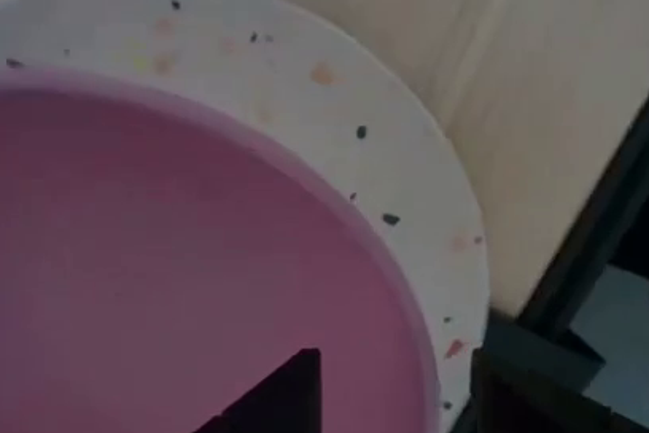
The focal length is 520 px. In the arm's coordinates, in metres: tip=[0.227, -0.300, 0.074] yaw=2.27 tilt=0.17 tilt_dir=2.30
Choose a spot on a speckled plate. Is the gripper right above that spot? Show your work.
Speckled plate: pixel (382, 142)
Where the gripper would land: (348, 277)
Offset right in the picture ≈ 0.012 m
Offset up in the picture ≈ 0.044 m
Picture right, in the arm's axes = (cos(yaw), sin(yaw)) = (cos(2.27), sin(2.27)) = (-0.644, 0.765)
Picture up, in the arm's axes = (-sin(yaw), cos(yaw)) = (-0.765, -0.644)
Move = offset right · picture right + offset up · picture up = 0.012 · (-0.644, 0.765) + 0.044 · (-0.765, -0.644) = (-0.041, -0.019) m
Goal = tip + move = (0.227, -0.300) + (-0.041, -0.019) = (0.186, -0.319) m
Distance to move = √((-0.041)² + (-0.019)²) = 0.045 m
Lined up (within 0.02 m)? 0.045 ≥ 0.02, so no
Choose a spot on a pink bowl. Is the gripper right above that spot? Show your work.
Pink bowl: pixel (80, 285)
Where the gripper would land: (348, 277)
Offset right in the picture ≈ -0.089 m
Offset up in the picture ≈ 0.000 m
Picture right, in the arm's axes = (cos(yaw), sin(yaw)) = (cos(2.27), sin(2.27)) = (-0.644, 0.765)
Picture up, in the arm's axes = (-sin(yaw), cos(yaw)) = (-0.765, -0.644)
Move = offset right · picture right + offset up · picture up = -0.089 · (-0.644, 0.765) + 0.000 · (-0.765, -0.644) = (0.057, -0.068) m
Goal = tip + move = (0.227, -0.300) + (0.057, -0.068) = (0.284, -0.368) m
Distance to move = √(0.057² + (-0.068)²) = 0.089 m
Lined up (within 0.02 m)? 0.089 ≥ 0.02, so no
